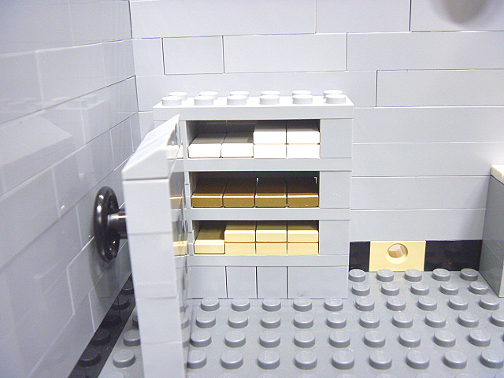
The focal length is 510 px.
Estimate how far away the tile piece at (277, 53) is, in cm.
13.6
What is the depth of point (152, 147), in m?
0.097
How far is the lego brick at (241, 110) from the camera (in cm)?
12.9
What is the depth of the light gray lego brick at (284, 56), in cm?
13.6
